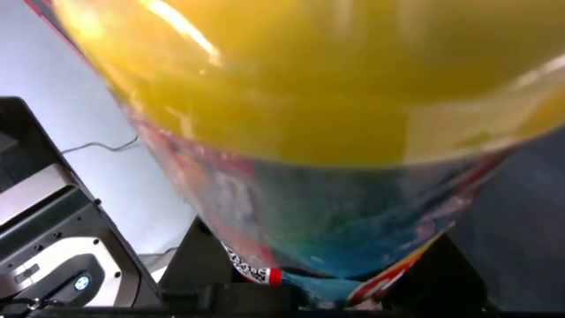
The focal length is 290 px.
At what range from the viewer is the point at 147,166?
134.9 centimetres

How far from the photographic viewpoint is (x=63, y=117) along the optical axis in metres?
1.48

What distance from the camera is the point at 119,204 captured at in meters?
1.28

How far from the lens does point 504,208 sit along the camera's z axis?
8.64 inches

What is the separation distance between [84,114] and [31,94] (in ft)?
1.18

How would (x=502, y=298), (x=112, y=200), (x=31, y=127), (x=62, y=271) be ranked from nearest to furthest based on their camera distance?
(x=502, y=298) < (x=62, y=271) < (x=31, y=127) < (x=112, y=200)

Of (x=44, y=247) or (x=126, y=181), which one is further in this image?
(x=126, y=181)

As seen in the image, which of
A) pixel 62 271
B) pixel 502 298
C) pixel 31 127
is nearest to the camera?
pixel 502 298

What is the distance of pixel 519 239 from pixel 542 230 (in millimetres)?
20

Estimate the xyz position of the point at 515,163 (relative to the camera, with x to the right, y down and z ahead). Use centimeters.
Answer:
(19.2, 0.5, 23.6)

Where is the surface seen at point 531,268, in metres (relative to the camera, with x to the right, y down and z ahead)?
(0.173, 0.076, 0.199)

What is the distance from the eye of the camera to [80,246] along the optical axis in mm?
385

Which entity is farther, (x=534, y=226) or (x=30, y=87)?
(x=30, y=87)

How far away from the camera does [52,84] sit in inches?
61.73

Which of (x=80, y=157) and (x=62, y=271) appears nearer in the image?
(x=62, y=271)

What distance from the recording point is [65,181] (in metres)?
0.44

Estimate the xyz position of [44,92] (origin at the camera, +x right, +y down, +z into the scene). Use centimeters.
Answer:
(-127.3, -35.1, 154.9)

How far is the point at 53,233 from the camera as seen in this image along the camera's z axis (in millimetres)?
392

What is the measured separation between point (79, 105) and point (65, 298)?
1468 mm

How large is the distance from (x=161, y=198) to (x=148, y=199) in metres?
0.06

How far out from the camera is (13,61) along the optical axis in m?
1.65

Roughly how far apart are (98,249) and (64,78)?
1.62 m

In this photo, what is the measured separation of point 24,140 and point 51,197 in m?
0.13
